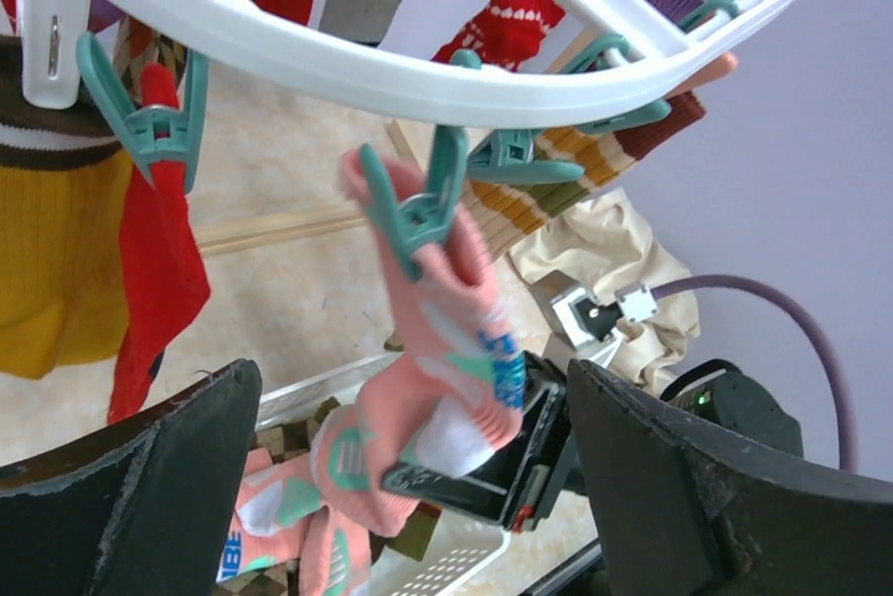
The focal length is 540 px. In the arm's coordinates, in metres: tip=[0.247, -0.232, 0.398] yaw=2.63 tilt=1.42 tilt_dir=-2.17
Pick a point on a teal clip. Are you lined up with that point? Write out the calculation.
Teal clip: at (414, 222)
Going straight down, the gripper lands at: (186, 527)
Offset right in the picture ≈ -0.005 m (measured parallel to the ground, though from here the point appears right of the landing spot)
Offset up in the picture ≈ 0.041 m
Picture right, in the arm's axes = (cos(yaw), sin(yaw)) = (cos(2.63), sin(2.63)) = (-0.872, 0.490)
Picture up, in the arm's axes = (-sin(yaw), cos(yaw)) = (-0.490, -0.872)
Move = offset right · picture right + offset up · picture up = -0.005 · (-0.872, 0.490) + 0.041 · (-0.490, -0.872) = (-0.016, -0.038) m
New position = tip + move = (0.247, -0.232) + (-0.016, -0.038) = (0.231, -0.270) m
Length of the move = √((-0.016)² + (-0.038)²) = 0.041 m
Lined up (within 0.02 m)? 0.041 ≥ 0.02, so no
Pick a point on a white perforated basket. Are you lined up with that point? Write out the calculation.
White perforated basket: at (469, 543)
Going straight down, the gripper lands at: (186, 527)
Offset right in the picture ≈ 0.252 m
Offset up in the picture ≈ -0.003 m
Picture right, in the arm's axes = (cos(yaw), sin(yaw)) = (cos(2.63), sin(2.63)) = (-0.872, 0.490)
Picture up, in the arm's axes = (-sin(yaw), cos(yaw)) = (-0.490, -0.872)
Move = offset right · picture right + offset up · picture up = 0.252 · (-0.872, 0.490) + (-0.003) · (-0.490, -0.872) = (-0.218, 0.126) m
New position = tip + move = (0.247, -0.232) + (-0.218, 0.126) = (0.029, -0.106) m
Length of the move = √((-0.218)² + 0.126²) = 0.252 m
Lined up (within 0.02 m)? 0.252 ≥ 0.02, so no
